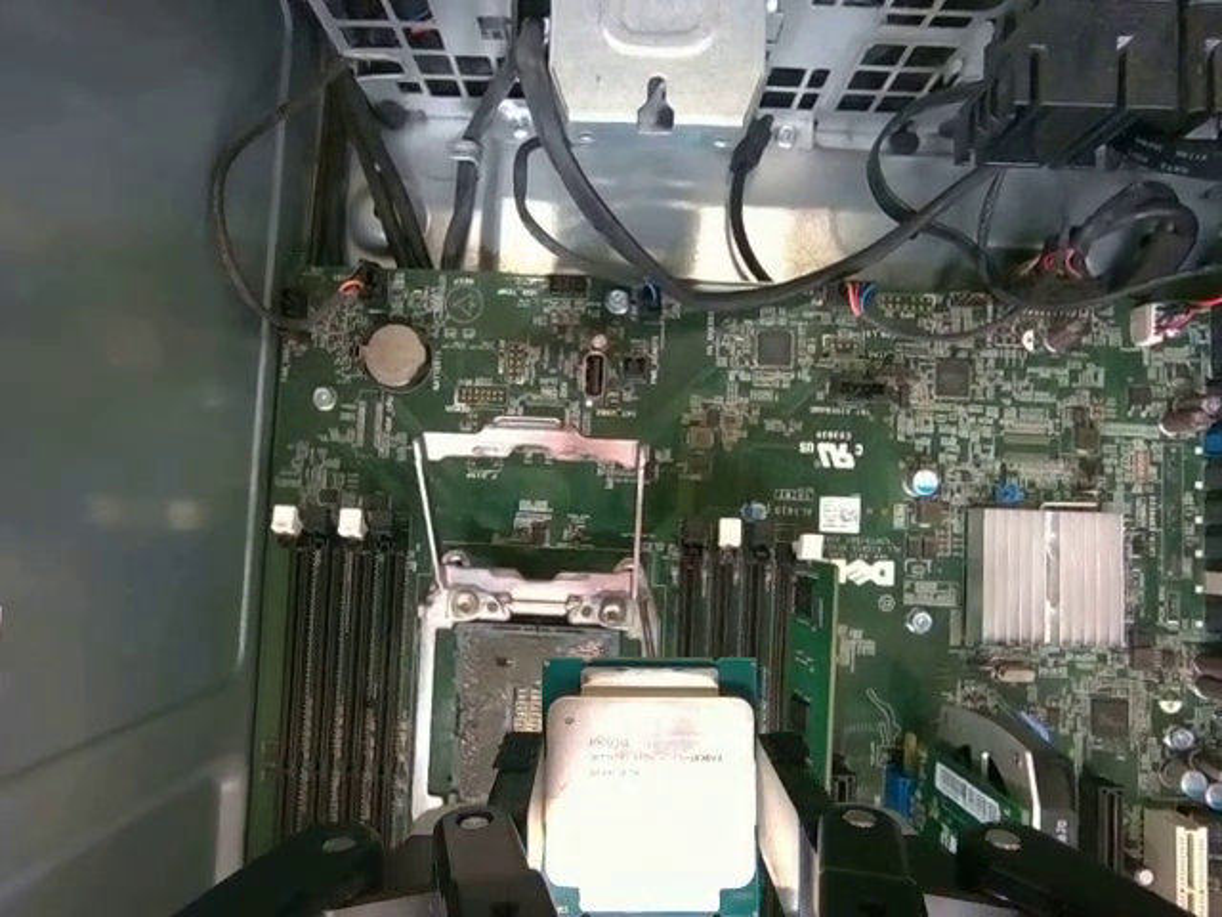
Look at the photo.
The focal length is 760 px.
Can I get the width of the finned silver heatsink at (1045,568)? Answer: 48 millimeters
